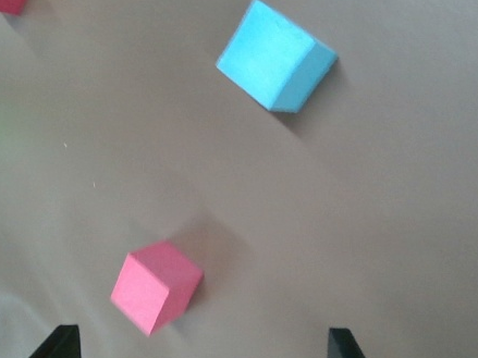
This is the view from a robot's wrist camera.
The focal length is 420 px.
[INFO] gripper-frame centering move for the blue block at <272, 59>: right: 4.0 cm, up: 13.4 cm
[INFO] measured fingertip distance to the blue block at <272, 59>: 21.9 cm
